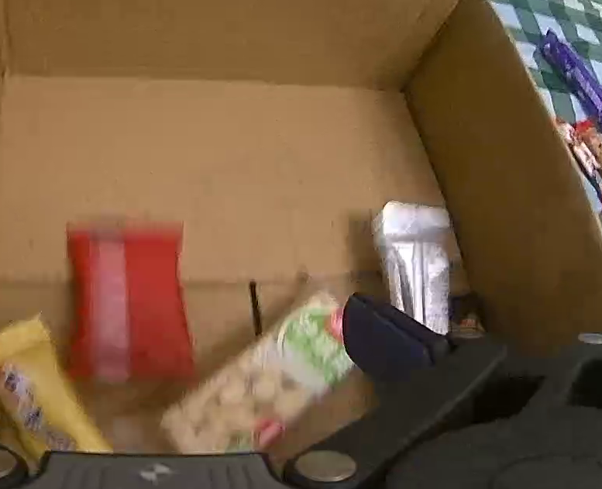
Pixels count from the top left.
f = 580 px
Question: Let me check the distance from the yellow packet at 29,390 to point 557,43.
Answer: Measured in 3D, the distance from the yellow packet at 29,390 to point 557,43 is 52.9 centimetres.

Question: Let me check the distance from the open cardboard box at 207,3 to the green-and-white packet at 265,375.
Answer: Measured in 3D, the distance from the open cardboard box at 207,3 to the green-and-white packet at 265,375 is 19.4 centimetres.

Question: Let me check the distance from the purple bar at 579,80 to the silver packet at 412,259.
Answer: Measured in 3D, the distance from the purple bar at 579,80 to the silver packet at 412,259 is 32.0 centimetres.

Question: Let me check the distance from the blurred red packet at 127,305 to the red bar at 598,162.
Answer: Measured in 3D, the distance from the blurred red packet at 127,305 to the red bar at 598,162 is 41.2 centimetres.

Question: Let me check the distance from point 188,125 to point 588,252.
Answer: Measured in 3D, the distance from point 188,125 to point 588,252 is 22.9 centimetres.

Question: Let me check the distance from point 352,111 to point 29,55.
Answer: Measured in 3D, the distance from point 352,111 to point 29,55 is 20.4 centimetres.

